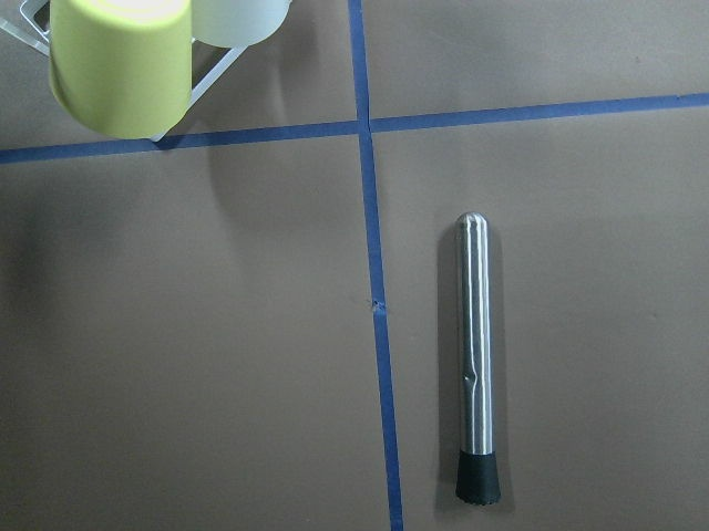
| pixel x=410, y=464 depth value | 15.4 inches |
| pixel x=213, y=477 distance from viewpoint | 15.3 inches |
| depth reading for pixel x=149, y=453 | 15.3 inches |
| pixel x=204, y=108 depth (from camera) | 14.8 inches |
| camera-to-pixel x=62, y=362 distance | 15.1 inches |
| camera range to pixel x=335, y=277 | 15.1 inches |
